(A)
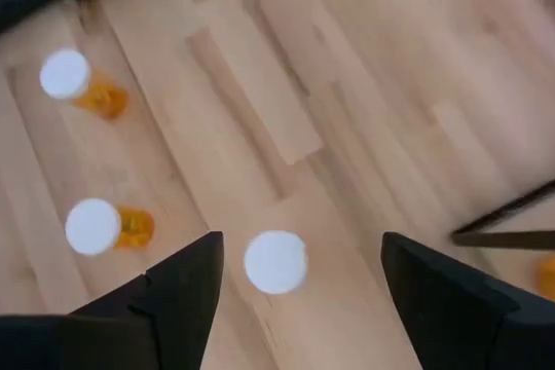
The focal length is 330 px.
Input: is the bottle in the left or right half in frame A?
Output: Left
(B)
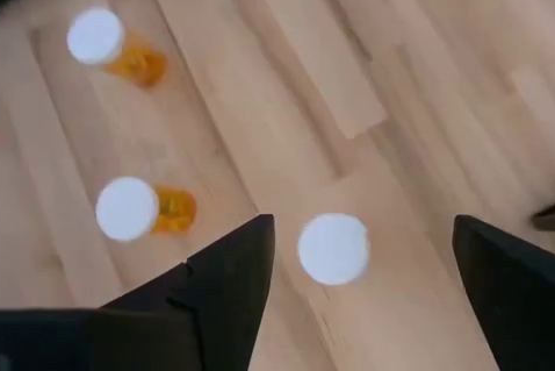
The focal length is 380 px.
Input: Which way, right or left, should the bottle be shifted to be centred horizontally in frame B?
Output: Right
